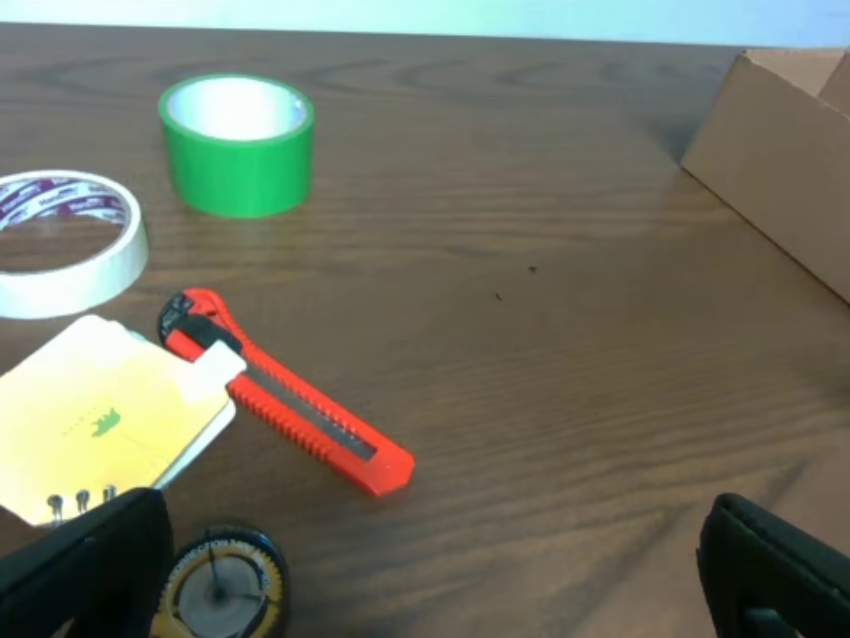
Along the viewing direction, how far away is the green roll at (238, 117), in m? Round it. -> 0.38 m
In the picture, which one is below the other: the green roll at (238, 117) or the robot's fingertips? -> the robot's fingertips
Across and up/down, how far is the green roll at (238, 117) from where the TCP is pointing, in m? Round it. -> left 0.13 m; up 0.02 m
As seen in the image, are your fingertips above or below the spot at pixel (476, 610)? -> above
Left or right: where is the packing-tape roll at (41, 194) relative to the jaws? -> left
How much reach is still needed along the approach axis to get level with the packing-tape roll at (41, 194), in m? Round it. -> 0.25 m
